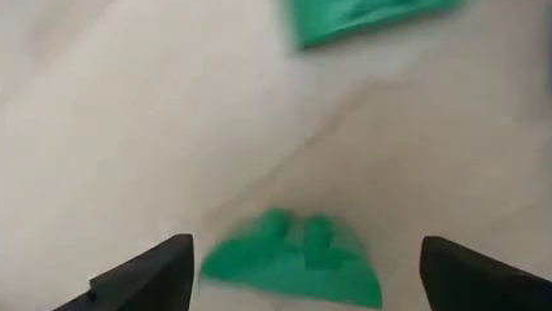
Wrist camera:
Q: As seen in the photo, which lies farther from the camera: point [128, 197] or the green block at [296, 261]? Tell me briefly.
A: For point [128, 197] versus the green block at [296, 261], the deeper object is point [128, 197].
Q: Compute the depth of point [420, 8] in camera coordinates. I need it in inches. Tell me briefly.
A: From the lens, point [420, 8] is about 5.9 inches away.
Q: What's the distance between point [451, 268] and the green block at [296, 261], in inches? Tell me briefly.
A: The straight-line distance between point [451, 268] and the green block at [296, 261] is 2.6 inches.
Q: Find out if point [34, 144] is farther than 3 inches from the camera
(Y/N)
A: Y
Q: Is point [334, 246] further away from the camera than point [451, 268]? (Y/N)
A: Y
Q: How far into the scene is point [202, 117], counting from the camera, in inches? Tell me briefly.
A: The distance from the camera to point [202, 117] is 6.8 inches.
